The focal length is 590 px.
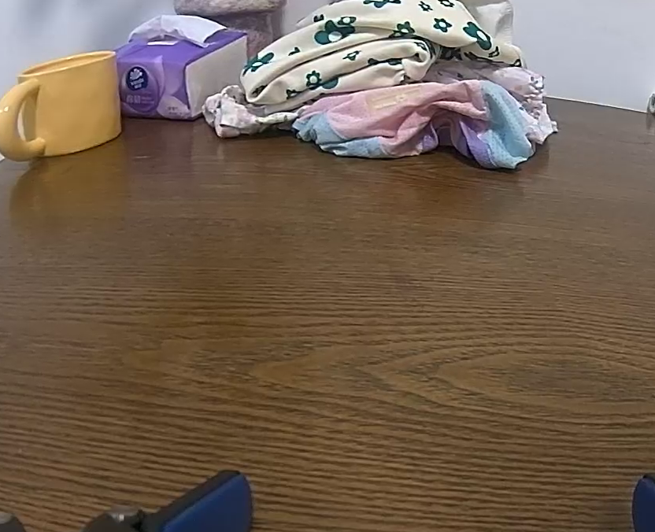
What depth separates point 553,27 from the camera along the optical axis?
25.72 inches

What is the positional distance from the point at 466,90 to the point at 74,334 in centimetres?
29.3

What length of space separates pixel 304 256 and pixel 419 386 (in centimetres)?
10.8

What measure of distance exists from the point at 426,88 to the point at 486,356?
24.7 cm

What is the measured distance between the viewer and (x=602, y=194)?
1.232 ft

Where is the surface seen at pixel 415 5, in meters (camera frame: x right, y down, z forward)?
(0.060, -0.205, 0.425)

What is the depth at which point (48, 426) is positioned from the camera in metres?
0.187

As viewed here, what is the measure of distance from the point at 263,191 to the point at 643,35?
1.832 feet

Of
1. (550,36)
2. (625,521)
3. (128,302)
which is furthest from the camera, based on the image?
(550,36)

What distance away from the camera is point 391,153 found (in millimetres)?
418

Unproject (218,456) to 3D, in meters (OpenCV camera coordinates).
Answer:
(-0.035, 0.058, 0.175)

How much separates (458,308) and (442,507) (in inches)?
4.26

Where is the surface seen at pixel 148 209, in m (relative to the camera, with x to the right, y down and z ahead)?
(-0.111, -0.036, 0.351)

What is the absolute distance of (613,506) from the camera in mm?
148

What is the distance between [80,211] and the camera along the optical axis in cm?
35.9

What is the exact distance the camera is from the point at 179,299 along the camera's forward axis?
0.257 m

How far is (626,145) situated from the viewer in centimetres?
49.5

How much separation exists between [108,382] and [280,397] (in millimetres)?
68

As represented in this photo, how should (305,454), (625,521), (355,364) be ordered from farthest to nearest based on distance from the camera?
(355,364), (305,454), (625,521)

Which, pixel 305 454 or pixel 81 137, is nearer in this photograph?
pixel 305 454

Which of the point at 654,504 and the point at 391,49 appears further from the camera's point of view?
the point at 391,49

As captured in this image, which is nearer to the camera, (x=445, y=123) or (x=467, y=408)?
(x=467, y=408)

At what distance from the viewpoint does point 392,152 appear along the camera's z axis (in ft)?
1.370
